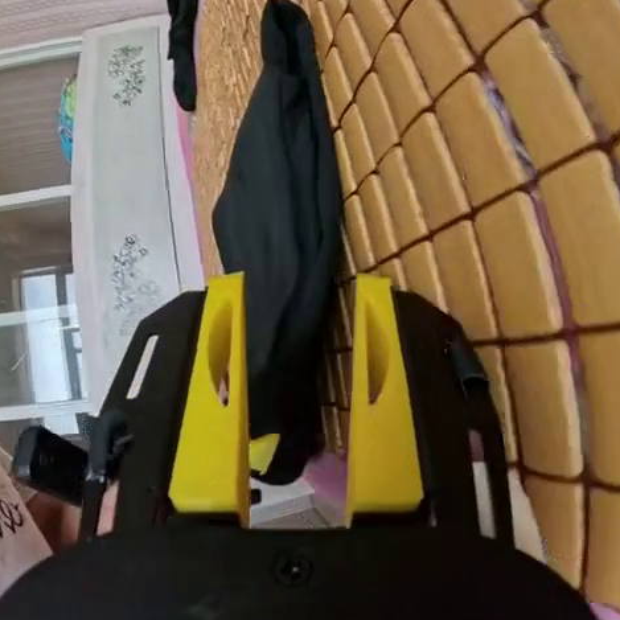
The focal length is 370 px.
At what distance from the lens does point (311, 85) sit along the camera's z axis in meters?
0.222

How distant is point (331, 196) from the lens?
0.221 metres

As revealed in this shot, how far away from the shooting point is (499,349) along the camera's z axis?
126 mm

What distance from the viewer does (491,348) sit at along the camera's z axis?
0.423ft
